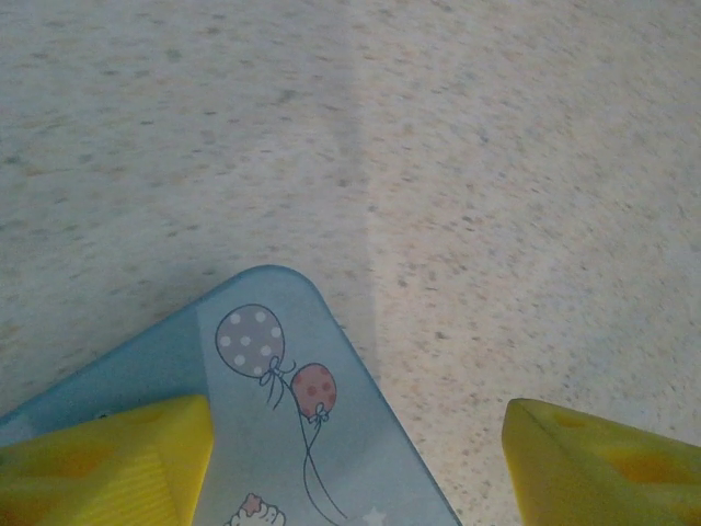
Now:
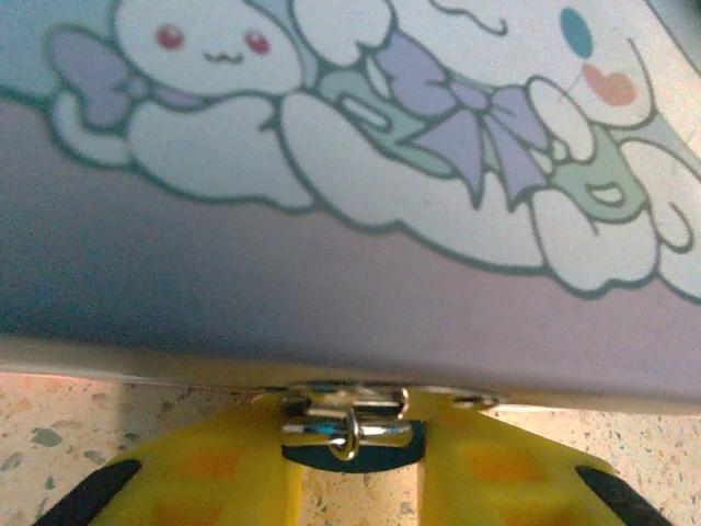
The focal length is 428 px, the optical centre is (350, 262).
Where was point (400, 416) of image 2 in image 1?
out of view
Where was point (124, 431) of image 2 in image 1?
out of view
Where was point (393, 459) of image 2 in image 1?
out of view
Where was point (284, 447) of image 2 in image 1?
on the gripper
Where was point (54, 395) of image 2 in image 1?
out of view
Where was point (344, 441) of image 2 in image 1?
out of view
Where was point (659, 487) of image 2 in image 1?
out of view
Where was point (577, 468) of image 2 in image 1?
on the gripper
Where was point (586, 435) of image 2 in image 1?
out of view
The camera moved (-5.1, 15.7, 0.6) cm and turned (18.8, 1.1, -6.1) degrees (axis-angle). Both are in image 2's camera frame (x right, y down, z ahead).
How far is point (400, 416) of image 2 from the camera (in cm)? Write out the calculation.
Same point in image 1: out of view, so can't triangulate
Depth by eye ≈ 7.0 cm
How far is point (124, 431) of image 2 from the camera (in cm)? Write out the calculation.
Same point in image 1: out of view, so can't triangulate
Depth by eye ≈ 8.5 cm
